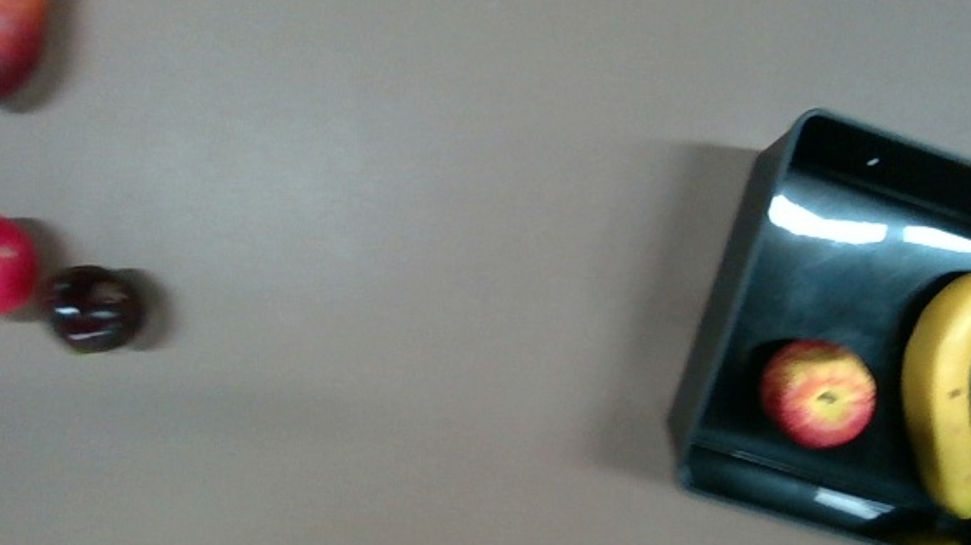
What's the apple located at (818, 387)'s width (meters)? A rough figure will do.
Answer:
That'd be about 0.08 m.
Let me check the distance from the banana located at (937, 366) to the apple located at (818, 387). (in meters) A rough figure will do.
Answer:
~0.10 m
